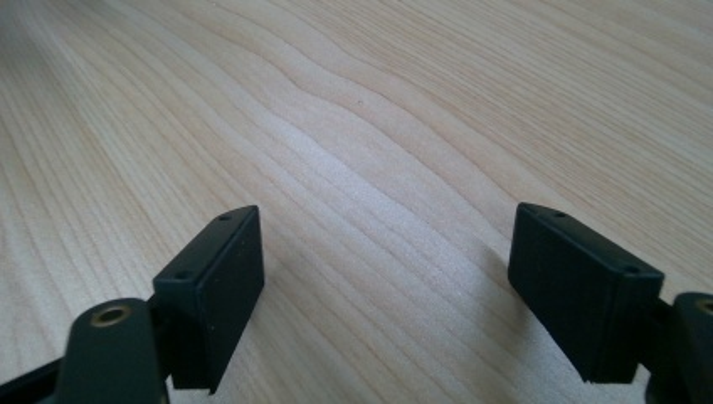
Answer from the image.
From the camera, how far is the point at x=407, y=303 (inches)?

4.0

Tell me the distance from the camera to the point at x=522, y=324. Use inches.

3.9

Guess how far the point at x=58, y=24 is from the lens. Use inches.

6.2

